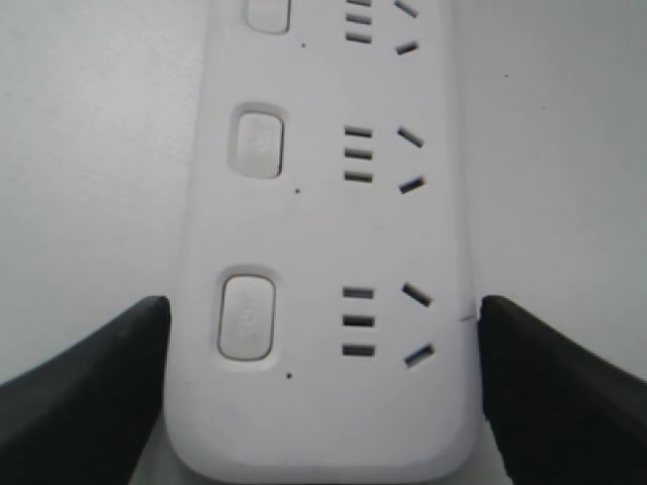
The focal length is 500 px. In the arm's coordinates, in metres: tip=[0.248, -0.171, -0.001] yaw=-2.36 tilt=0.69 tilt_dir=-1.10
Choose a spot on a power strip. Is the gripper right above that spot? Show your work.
Power strip: at (325, 351)
Spot straight below the gripper: (328, 352)
Offset right in the image ≈ -0.004 m
Offset up in the image ≈ 0.000 m
Image right, in the arm's axes = (cos(yaw), sin(yaw)) = (cos(-2.36), sin(-2.36)) = (-0.710, -0.704)
Image up, in the arm's axes = (-sin(yaw), cos(yaw)) = (0.704, -0.710)
Move = offset right × image right + offset up × image up = -0.004 × (-0.710, -0.704) + 0.000 × (0.704, -0.710) = (0.003, 0.003) m
Target = tip + move = (0.248, -0.171) + (0.003, 0.003) = (0.251, -0.168) m
Distance to move = √(0.003² + 0.003²) = 0.004 m
Lined up (within 0.02 m)? 0.004 < 0.02, so yes
